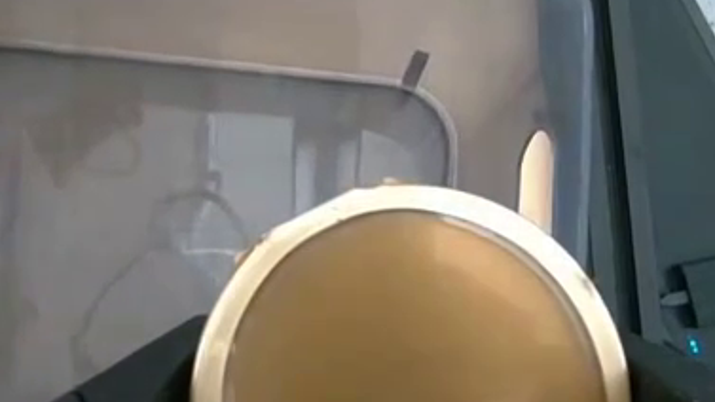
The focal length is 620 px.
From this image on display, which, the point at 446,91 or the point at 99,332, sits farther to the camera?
the point at 446,91

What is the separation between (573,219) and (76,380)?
0.540ft

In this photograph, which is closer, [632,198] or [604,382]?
[604,382]

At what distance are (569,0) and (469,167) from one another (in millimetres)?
67

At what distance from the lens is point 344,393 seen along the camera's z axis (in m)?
0.08

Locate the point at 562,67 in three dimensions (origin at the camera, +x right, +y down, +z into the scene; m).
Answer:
(0.069, -0.045, 0.215)

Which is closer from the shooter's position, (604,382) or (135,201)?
(604,382)

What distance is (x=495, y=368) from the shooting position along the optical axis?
8.0 cm

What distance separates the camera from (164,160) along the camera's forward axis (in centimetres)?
19.9

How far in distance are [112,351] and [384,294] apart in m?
0.14

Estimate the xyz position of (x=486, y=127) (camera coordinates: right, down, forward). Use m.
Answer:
(0.043, -0.024, 0.211)

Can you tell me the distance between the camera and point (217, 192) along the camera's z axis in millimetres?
198

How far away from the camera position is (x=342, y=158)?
0.20 metres

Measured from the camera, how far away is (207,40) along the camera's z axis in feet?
0.69

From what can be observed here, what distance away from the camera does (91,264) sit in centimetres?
19.0

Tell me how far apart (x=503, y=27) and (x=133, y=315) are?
0.16 m

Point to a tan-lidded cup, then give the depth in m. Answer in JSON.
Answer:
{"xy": [410, 376], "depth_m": 0.079}

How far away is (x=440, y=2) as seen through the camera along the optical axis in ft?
0.72
